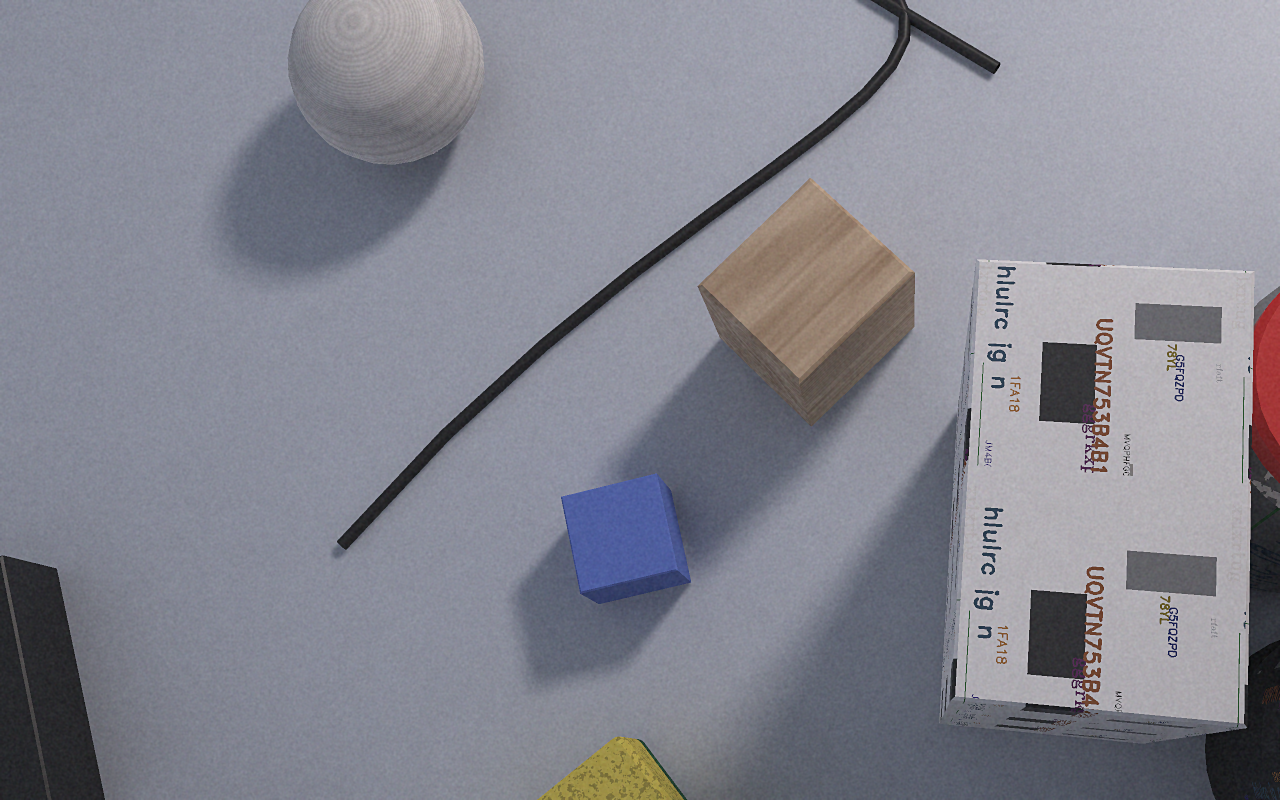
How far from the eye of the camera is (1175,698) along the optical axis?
0.329m

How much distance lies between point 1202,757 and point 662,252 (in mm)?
236

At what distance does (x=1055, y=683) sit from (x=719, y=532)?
189mm

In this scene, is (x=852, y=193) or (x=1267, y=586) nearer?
(x=1267, y=586)

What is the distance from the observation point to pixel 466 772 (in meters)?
0.507

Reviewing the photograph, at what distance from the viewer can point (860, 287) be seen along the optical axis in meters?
0.461

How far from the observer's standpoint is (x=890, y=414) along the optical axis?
20.11 inches

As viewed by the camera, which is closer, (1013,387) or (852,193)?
(1013,387)

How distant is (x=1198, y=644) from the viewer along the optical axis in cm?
33.1

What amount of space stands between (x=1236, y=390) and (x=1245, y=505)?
0.084ft

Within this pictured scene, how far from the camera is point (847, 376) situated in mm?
497

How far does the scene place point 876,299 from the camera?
18.08 inches

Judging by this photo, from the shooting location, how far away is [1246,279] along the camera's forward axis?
1.138 ft

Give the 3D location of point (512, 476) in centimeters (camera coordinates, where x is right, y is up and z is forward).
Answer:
(-4.3, -2.6, 52.8)

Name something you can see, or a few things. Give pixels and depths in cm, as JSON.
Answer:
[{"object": "ball", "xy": [386, 75], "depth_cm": 50.3}, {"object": "cube", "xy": [625, 539], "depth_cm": 48.4}]

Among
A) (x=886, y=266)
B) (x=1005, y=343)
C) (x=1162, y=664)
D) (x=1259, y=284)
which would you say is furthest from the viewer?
(x=1259, y=284)

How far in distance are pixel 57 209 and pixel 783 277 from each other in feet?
0.945

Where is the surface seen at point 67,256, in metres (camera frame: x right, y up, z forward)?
(-0.212, 0.053, 0.577)
